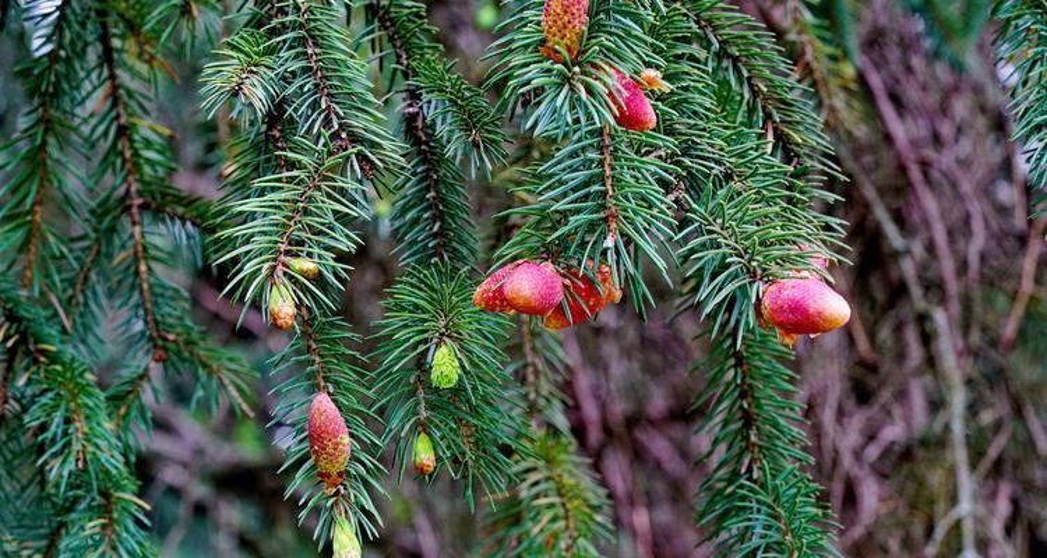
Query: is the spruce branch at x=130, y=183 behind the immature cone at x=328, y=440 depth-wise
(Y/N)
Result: Y
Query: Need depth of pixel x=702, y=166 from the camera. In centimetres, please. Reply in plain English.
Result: Measured from the camera, pixel x=702, y=166 is 41.3 centimetres away.
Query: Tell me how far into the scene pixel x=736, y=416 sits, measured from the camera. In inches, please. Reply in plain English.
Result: Pixel x=736, y=416 sits 19.8 inches from the camera.
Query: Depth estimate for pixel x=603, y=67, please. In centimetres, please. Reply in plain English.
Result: From the viewpoint of this photo, pixel x=603, y=67 is 37.6 centimetres away.
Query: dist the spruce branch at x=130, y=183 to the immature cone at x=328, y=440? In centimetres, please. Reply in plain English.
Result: The distance of the spruce branch at x=130, y=183 from the immature cone at x=328, y=440 is about 24.6 centimetres.
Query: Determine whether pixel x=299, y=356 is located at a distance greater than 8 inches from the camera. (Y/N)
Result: Y
